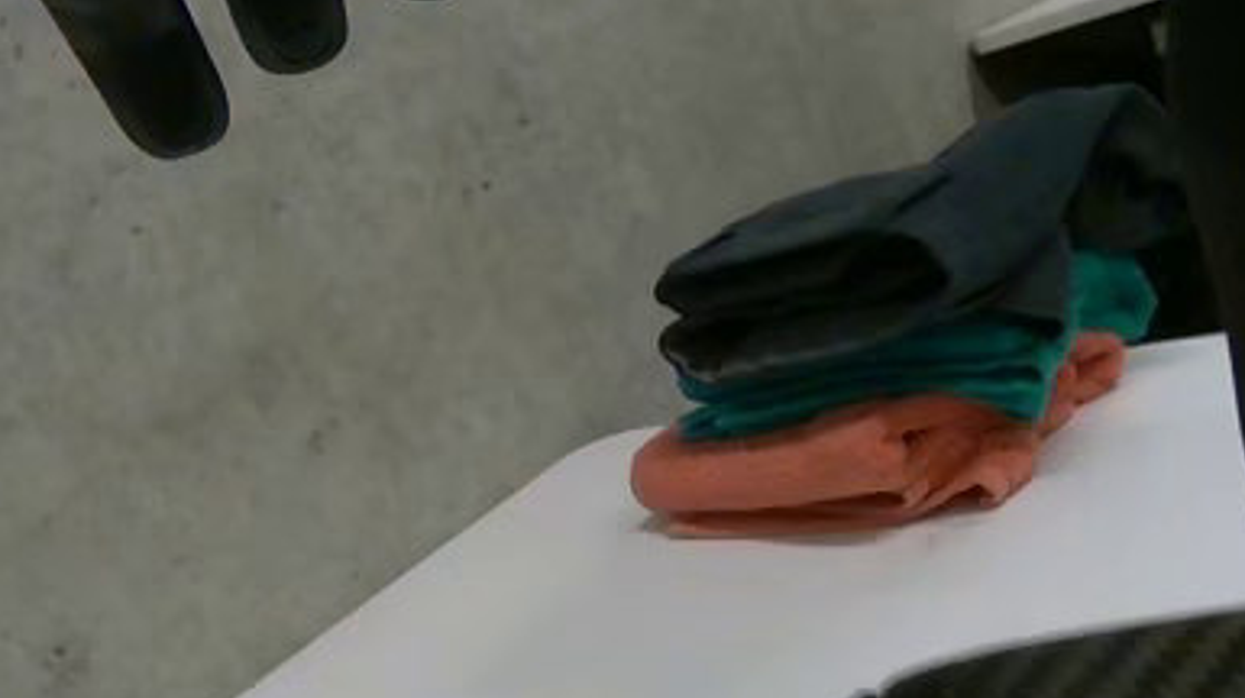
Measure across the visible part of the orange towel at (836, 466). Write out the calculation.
Physical size: about 23.0 cm
Edges: (651, 509), (1073, 412)
Size in pixels = sqrt((1073 - 651)^2 + (509 - 412)^2) = 433 px
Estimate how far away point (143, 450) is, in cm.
69.9
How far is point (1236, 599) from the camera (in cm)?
45.1
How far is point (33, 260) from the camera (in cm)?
66.1
